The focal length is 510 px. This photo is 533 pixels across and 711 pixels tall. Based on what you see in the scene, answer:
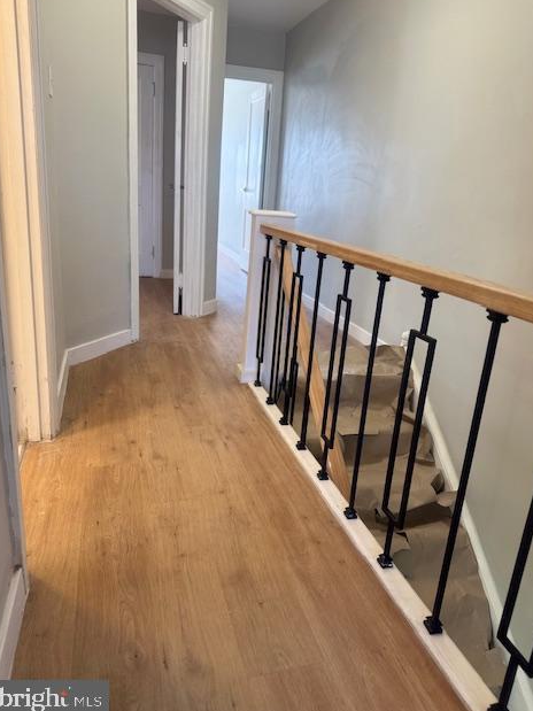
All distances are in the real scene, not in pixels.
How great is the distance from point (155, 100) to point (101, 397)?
3.49 metres

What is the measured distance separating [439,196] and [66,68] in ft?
6.51

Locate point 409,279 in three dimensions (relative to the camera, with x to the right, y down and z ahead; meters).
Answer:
(0.36, -0.19, 1.29)

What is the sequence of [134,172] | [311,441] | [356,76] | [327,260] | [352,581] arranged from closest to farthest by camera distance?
[352,581] → [311,441] → [134,172] → [356,76] → [327,260]

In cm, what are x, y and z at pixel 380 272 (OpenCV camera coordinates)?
(32, -23, 142)

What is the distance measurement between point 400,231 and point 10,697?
288 cm

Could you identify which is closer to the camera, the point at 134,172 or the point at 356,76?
the point at 134,172

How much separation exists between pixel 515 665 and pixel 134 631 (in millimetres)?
838

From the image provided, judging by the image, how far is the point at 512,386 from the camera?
2.19 meters

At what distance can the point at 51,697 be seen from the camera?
0.99 m

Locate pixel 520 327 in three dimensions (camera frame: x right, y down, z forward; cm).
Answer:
(106, -11, 214)

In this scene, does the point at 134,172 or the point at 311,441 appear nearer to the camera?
the point at 311,441

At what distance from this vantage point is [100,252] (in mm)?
2923

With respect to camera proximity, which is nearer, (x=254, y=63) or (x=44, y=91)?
(x=44, y=91)

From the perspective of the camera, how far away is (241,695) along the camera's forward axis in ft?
3.61

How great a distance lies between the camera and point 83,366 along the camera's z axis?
9.38 ft

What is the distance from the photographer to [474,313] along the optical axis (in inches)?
95.9

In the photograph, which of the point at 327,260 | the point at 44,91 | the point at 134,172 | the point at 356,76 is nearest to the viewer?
the point at 44,91

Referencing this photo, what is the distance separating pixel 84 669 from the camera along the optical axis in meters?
1.12

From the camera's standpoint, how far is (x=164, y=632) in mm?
1231

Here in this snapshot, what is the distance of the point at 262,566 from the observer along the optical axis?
4.83 ft

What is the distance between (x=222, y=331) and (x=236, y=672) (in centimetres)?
272

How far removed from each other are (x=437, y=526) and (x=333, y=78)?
11.0 feet
